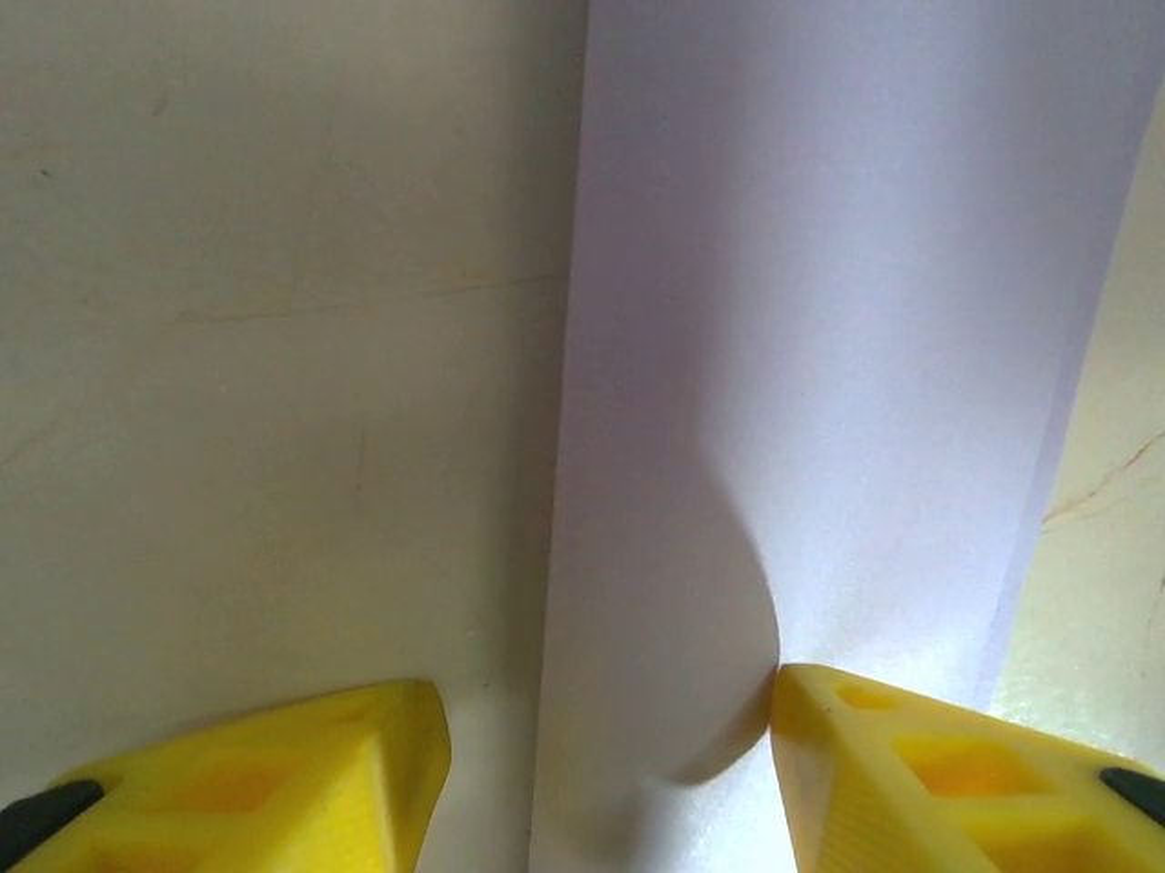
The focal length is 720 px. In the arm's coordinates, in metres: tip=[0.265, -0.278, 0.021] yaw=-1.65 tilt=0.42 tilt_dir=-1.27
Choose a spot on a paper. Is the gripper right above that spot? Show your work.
Paper: at (801, 364)
Spot straight below the gripper: (581, 680)
Gap right in the picture ≈ 0.032 m
Gap up in the picture ≈ 0.042 m
Picture right, in the arm's axes = (cos(yaw), sin(yaw)) = (cos(-1.65), sin(-1.65)) = (-0.079, -0.997)
Picture up, in the arm's axes = (-sin(yaw), cos(yaw)) = (0.997, -0.079)
Move = gap right × picture right + gap up × picture up = 0.032 × (-0.079, -0.997) + 0.042 × (0.997, -0.079) = (0.039, -0.035) m
Goal = tip + move = (0.265, -0.278) + (0.039, -0.035) = (0.304, -0.313) m
Length of the move = √(0.039² + (-0.035)²) = 0.052 m
Lined up (within 0.02 m)? 0.052 ≥ 0.02, so no
